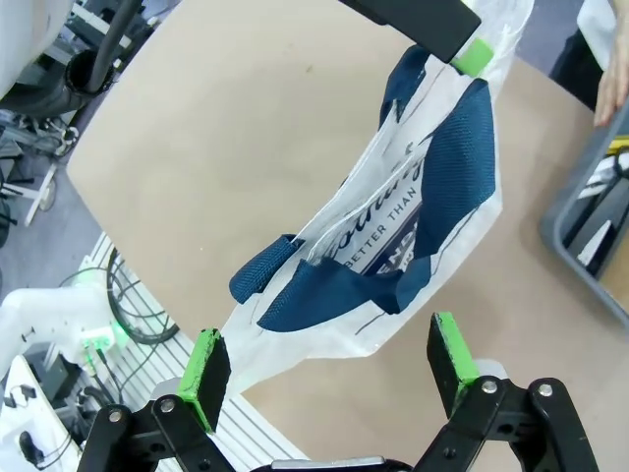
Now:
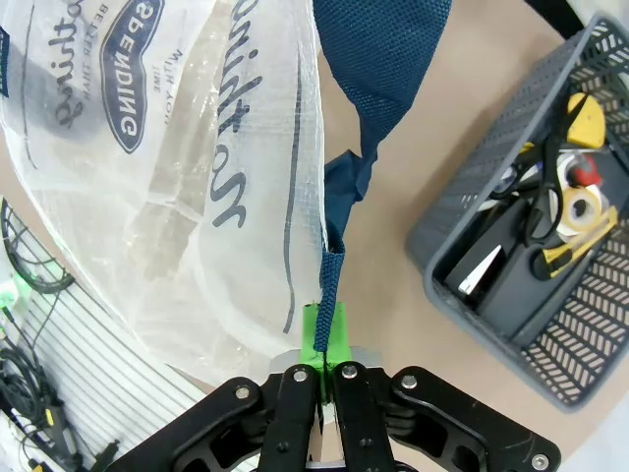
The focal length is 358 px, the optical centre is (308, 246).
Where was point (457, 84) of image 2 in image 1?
[516, 177]
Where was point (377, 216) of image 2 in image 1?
[449, 294]
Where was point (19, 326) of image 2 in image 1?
[110, 368]
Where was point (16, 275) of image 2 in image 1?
[115, 324]
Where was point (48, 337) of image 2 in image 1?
[137, 384]
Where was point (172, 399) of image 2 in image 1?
[249, 453]
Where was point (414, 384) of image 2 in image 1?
on the gripper
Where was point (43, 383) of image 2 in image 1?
hidden
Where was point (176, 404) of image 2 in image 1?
[252, 458]
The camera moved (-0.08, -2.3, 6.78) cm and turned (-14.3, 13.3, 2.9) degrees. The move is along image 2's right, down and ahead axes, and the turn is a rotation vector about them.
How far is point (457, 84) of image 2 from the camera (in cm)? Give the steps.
Match in image 1: (516, 177)
Lens distortion: too large to triangulate
Estimated depth ≈ 32.5 cm
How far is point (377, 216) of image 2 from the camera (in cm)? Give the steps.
Match in image 1: (449, 294)
Lens distortion: too large to triangulate
Estimated depth ≈ 34.9 cm
